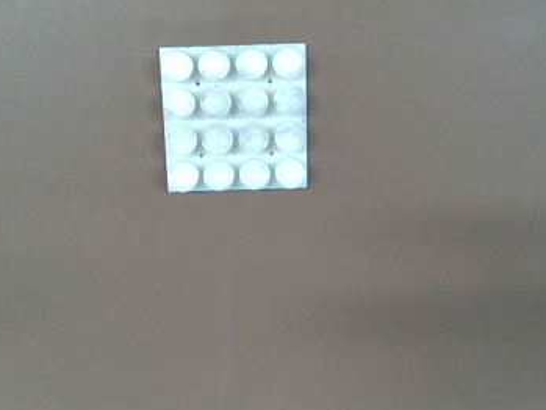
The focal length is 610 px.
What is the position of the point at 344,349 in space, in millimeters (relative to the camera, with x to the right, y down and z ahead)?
(71, 143, 595)

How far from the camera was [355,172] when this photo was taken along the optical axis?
56.0 cm

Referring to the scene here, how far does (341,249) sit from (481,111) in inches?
6.96

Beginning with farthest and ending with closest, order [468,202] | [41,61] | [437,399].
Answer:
[437,399]
[468,202]
[41,61]

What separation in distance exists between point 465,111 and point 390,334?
0.728 feet

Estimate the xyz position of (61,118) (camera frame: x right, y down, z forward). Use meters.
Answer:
(-0.191, -0.078, 0.543)

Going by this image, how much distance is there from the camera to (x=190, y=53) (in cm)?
52.8

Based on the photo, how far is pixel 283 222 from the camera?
1.863 feet

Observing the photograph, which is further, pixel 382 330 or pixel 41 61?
pixel 382 330

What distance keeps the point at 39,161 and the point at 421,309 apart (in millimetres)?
386

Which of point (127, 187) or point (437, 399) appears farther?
point (437, 399)

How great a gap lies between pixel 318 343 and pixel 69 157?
295 mm

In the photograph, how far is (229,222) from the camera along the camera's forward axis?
56.7 cm

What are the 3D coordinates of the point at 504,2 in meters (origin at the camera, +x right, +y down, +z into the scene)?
(0.200, -0.175, 0.532)

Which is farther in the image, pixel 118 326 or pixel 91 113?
pixel 118 326

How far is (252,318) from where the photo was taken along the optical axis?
1.923 feet

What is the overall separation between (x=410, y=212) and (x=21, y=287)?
14.88 inches

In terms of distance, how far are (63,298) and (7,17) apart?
26.0 cm

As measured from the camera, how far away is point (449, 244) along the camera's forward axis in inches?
22.65

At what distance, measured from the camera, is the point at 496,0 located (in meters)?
0.53

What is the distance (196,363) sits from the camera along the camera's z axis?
0.59 metres

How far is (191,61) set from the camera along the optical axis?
52.5cm

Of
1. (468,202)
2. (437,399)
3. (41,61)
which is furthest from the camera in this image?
(437,399)
